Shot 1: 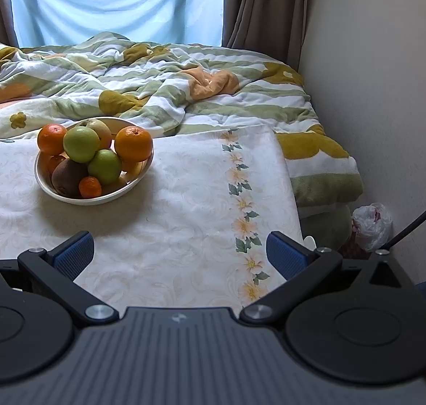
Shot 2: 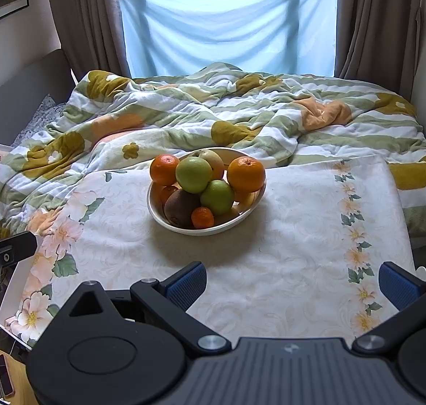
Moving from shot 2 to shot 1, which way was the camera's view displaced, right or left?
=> right
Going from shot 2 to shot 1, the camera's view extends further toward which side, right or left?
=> right
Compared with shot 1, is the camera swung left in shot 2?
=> yes
